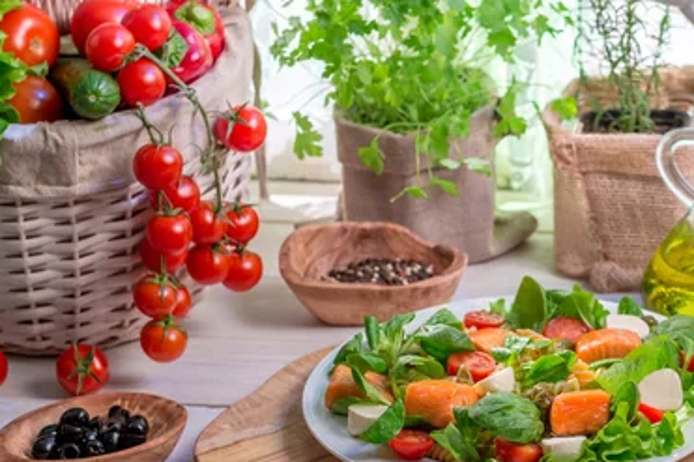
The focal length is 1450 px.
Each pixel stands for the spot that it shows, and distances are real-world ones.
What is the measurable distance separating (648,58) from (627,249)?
0.26 metres

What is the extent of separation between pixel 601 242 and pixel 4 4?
651mm

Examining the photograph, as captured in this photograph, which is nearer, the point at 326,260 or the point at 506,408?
the point at 506,408

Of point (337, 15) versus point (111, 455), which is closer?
point (111, 455)

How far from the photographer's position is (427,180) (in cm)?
155

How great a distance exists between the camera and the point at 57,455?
121cm

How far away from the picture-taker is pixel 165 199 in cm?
131

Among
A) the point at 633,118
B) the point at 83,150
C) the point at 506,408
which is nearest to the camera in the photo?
the point at 506,408

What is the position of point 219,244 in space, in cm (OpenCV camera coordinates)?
(-12, 1, 137)

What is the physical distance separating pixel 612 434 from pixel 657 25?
768 mm

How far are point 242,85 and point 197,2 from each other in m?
0.10

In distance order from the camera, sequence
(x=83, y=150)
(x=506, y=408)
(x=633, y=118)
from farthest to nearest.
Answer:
1. (x=633, y=118)
2. (x=83, y=150)
3. (x=506, y=408)

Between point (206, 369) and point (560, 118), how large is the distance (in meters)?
0.46

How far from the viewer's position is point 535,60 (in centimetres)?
173

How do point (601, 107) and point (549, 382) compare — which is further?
point (601, 107)

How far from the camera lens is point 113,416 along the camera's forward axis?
126cm

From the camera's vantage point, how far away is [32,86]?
1.34 meters

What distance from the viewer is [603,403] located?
1.10 metres

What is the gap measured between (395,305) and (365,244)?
0.41ft

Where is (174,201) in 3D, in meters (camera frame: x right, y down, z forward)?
(-0.16, -0.03, 1.32)

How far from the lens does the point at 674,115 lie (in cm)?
157

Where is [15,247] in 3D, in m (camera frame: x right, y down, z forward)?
(-0.30, 0.02, 1.34)

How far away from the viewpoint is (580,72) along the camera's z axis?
1.56m
